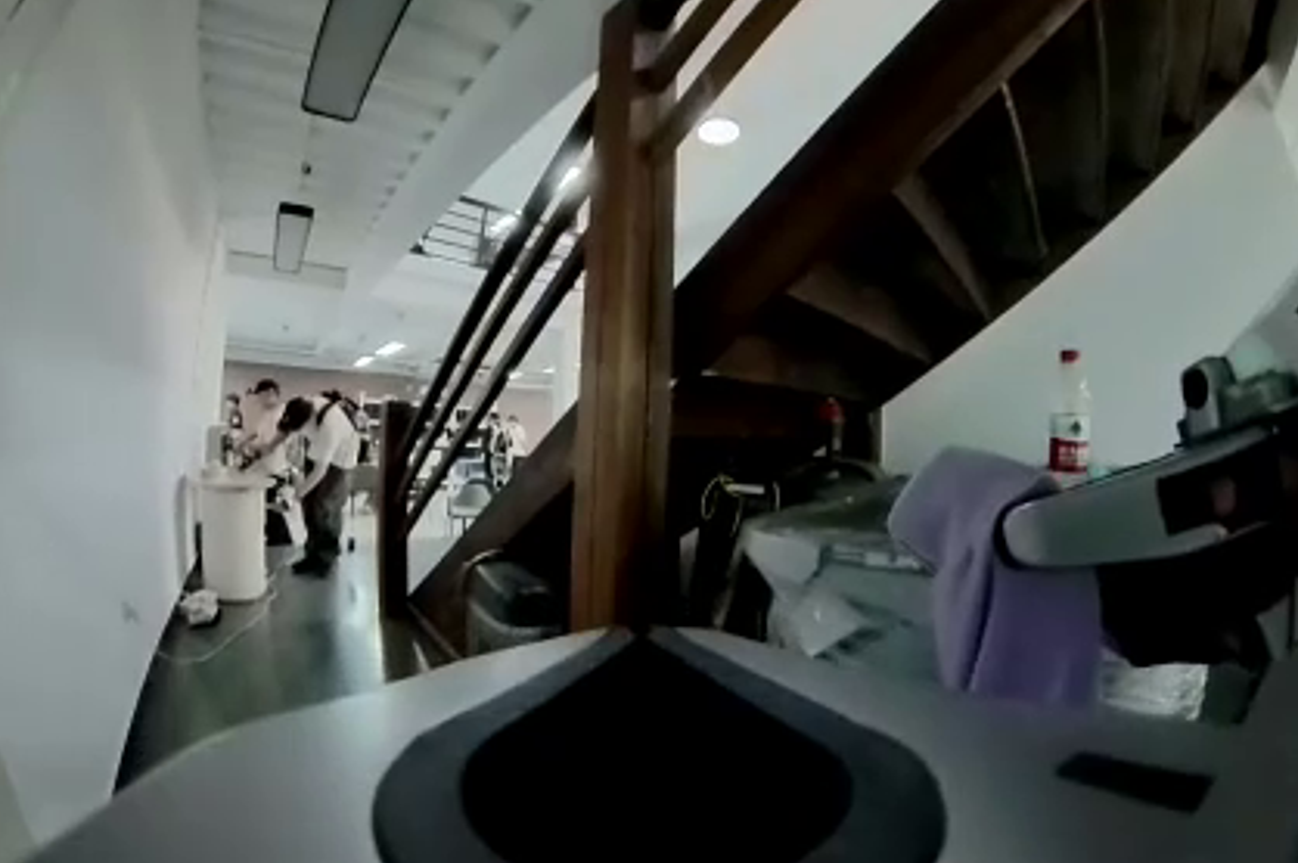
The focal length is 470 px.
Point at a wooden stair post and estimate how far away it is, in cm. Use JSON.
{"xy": [622, 582], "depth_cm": 92.6}
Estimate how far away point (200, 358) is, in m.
2.587
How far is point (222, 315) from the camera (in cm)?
323.4
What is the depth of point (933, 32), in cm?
60.4
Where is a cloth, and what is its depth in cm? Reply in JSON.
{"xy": [1016, 637], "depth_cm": 13.2}
